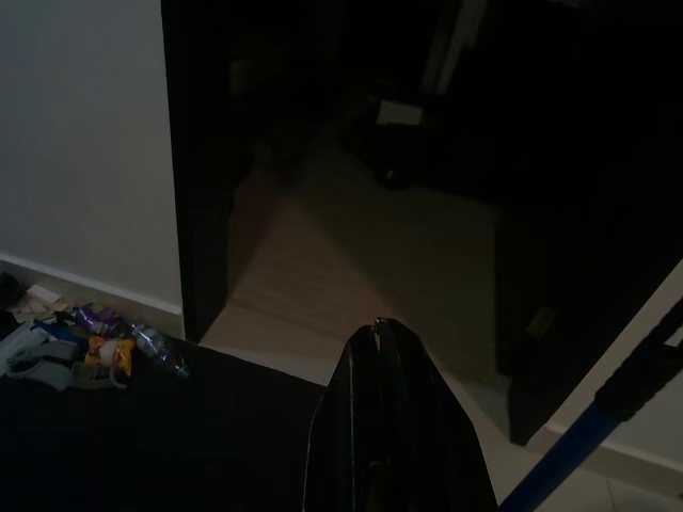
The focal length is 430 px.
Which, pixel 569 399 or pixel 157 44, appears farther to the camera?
pixel 569 399

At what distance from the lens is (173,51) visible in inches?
16.95

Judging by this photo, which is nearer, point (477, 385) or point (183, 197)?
point (183, 197)

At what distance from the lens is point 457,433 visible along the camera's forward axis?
0.073m

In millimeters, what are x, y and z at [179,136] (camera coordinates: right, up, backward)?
(-180, 123, -481)

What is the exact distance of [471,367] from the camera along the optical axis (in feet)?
2.583

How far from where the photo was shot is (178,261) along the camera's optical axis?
60.6 cm

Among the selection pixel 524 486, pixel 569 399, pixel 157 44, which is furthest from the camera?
pixel 569 399

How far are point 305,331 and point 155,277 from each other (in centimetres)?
26.7

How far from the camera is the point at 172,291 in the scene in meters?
0.644

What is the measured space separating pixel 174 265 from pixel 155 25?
313 mm

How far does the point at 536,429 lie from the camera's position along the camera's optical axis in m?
0.678

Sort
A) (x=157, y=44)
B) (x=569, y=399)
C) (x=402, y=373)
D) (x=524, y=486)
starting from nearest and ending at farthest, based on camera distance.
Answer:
(x=402, y=373)
(x=524, y=486)
(x=157, y=44)
(x=569, y=399)

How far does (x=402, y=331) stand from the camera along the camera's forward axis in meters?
0.093

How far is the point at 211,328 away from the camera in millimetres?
729

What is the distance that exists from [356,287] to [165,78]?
1.781ft

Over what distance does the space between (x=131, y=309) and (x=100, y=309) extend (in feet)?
0.154

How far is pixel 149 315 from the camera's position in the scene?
670mm

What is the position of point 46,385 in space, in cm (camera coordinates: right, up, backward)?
(-39.5, -18.5, -57.7)

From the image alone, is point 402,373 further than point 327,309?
No

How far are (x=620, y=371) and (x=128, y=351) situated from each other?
61.8cm

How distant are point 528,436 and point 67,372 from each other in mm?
691

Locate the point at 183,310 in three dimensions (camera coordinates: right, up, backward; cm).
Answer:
(-24.1, -9.6, -65.6)
